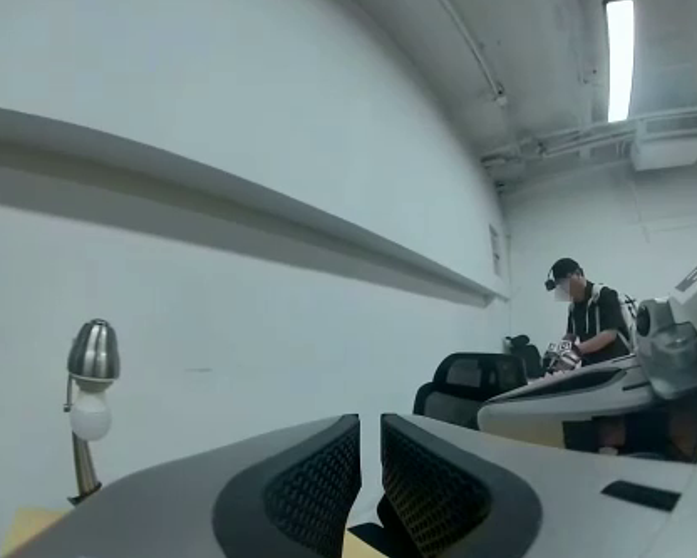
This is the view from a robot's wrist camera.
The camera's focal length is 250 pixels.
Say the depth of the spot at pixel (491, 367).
Close to 80.7 centimetres.
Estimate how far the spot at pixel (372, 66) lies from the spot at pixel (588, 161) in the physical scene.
That's roughly 343.5 centimetres.
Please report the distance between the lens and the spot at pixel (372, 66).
About 121.8 centimetres.
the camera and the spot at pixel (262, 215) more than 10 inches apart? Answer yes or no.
Yes
